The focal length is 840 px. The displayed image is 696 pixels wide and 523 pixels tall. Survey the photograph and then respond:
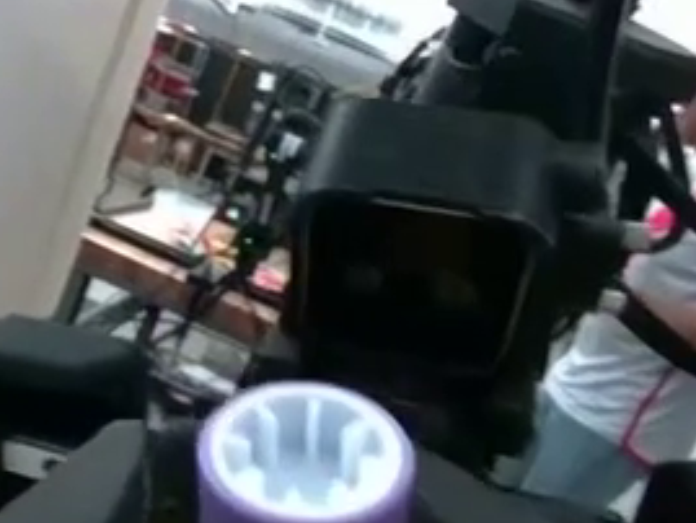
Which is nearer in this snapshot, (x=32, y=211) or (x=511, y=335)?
(x=511, y=335)

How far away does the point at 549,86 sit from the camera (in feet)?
0.73

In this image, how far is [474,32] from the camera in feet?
0.75

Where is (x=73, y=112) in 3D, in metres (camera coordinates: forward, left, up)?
(0.495, 0.166, 0.091)

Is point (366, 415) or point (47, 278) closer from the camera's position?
point (366, 415)

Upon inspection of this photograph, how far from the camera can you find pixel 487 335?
0.19 meters

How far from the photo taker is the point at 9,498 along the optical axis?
18.9 centimetres

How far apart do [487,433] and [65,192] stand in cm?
38.6

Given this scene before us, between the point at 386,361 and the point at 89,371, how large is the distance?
0.07 meters

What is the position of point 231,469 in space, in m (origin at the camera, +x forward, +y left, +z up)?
(0.081, 0.012, -0.021)

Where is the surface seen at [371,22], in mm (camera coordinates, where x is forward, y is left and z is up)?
(4690, -99, 1277)

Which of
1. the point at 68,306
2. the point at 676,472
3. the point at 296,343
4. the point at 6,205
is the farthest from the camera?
the point at 68,306

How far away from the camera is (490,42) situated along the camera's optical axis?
0.23m

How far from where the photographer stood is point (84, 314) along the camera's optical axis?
1812 millimetres

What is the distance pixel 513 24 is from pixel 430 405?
9.6 cm

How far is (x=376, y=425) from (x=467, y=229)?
8.9cm

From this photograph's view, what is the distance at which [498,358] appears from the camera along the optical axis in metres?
0.19

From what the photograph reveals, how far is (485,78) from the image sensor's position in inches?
8.83

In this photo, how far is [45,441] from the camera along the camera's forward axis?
0.605 feet

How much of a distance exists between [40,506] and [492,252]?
0.12 metres

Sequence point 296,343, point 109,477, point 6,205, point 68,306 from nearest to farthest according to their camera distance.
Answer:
point 109,477, point 296,343, point 6,205, point 68,306

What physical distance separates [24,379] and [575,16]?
0.16 meters

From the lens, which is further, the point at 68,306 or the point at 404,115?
the point at 68,306
